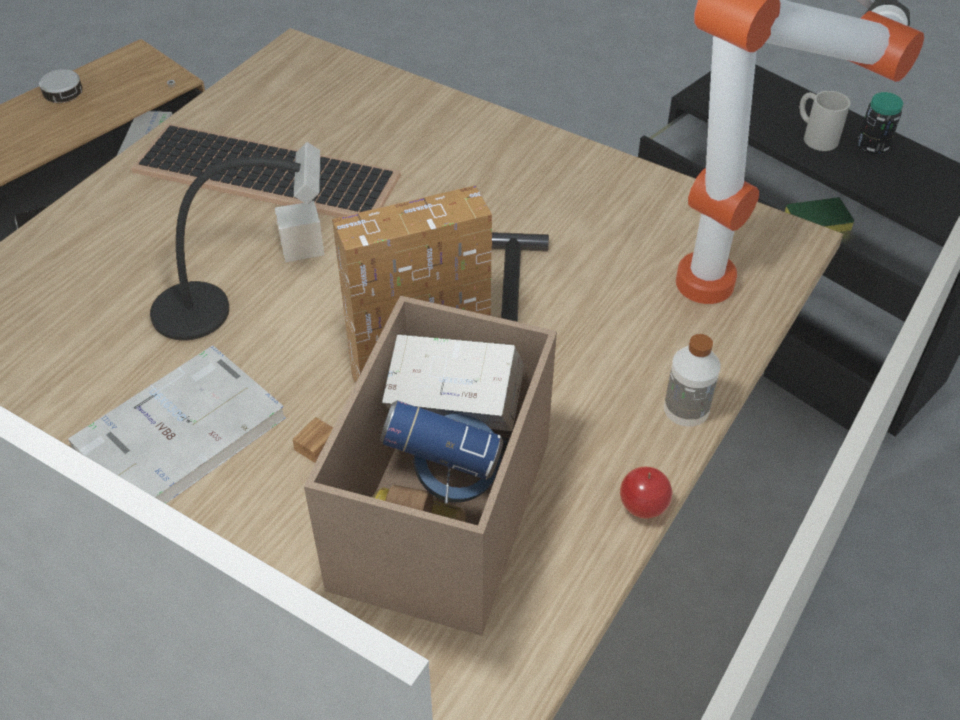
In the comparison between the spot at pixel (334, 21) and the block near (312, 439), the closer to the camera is the block near (312, 439).
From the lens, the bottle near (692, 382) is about 4.8 feet away.
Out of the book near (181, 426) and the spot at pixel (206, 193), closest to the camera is the book near (181, 426).
